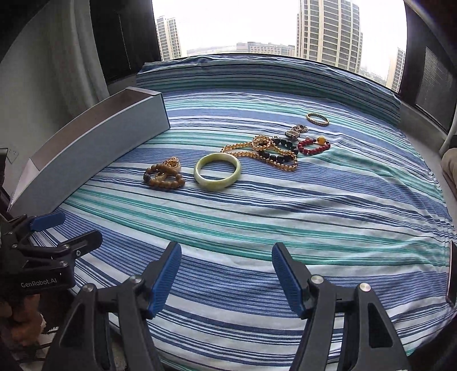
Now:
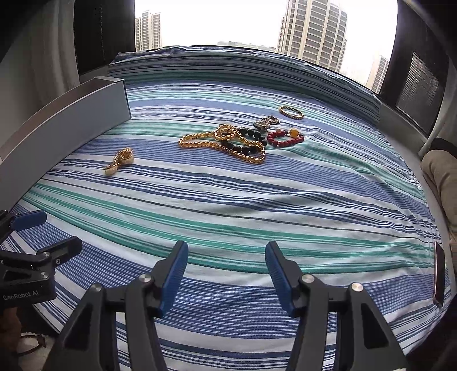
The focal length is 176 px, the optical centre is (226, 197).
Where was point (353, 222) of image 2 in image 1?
[373, 222]
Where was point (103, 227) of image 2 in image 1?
[158, 228]
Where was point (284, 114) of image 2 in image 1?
[311, 121]
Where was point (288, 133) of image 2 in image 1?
[316, 140]
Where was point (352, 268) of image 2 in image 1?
[370, 262]
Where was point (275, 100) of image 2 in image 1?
[302, 107]
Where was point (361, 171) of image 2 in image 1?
[381, 174]
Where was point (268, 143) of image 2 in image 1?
[299, 152]
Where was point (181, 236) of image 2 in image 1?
[231, 234]
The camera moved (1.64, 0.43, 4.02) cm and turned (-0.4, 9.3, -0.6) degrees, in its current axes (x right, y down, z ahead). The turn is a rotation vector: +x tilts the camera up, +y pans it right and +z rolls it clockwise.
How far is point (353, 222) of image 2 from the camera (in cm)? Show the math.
In image 1: (373, 222)
Lens distortion: too large to triangulate
Depth ~ 19.5 cm
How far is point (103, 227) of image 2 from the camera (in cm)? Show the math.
In image 1: (158, 228)
Lens distortion: too large to triangulate
Depth ~ 16.8 cm
